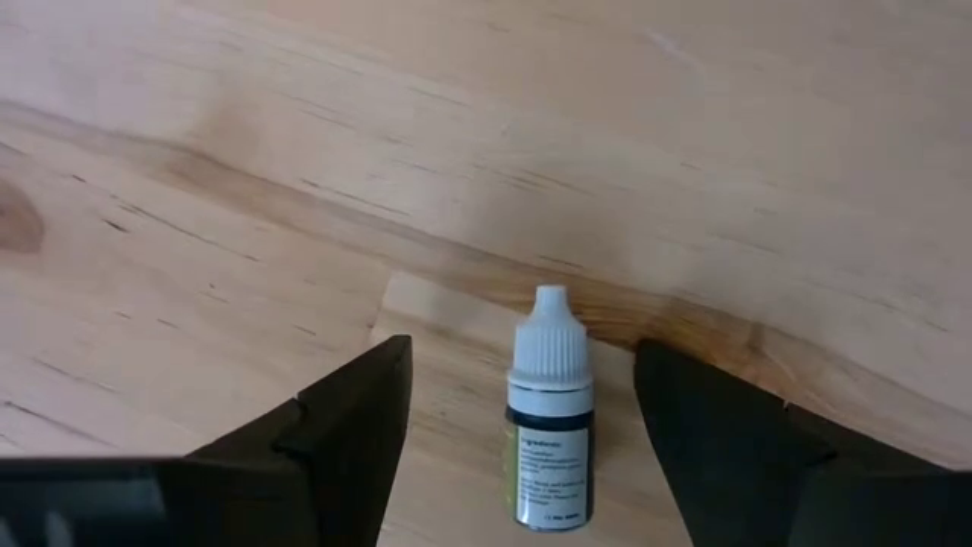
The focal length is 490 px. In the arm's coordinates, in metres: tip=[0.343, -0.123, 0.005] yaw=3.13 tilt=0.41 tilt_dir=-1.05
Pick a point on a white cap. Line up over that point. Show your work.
White cap: at (552, 369)
Spot straight below the gripper: (535, 364)
Error right in the image ≈ 0.004 m
Error up in the image ≈ 0.001 m
Image right, in the arm's axes = (cos(yaw), sin(yaw)) = (cos(3.13), sin(3.13)) = (-1.000, 0.012)
Image up, in the arm's axes = (-sin(yaw), cos(yaw)) = (-0.012, -1.000)
Move = error right × image right + error up × image up = 0.004 × (-1.000, 0.012) + 0.001 × (-0.012, -1.000) = (-0.004, -0.001) m
Goal = tip + move = (0.343, -0.123) + (-0.004, -0.001) = (0.339, -0.124) m
Distance to move = √((-0.004)² + (-0.001)²) = 0.004 m
Lined up before the move (within 0.02 m)? 0.004 < 0.02, so yes
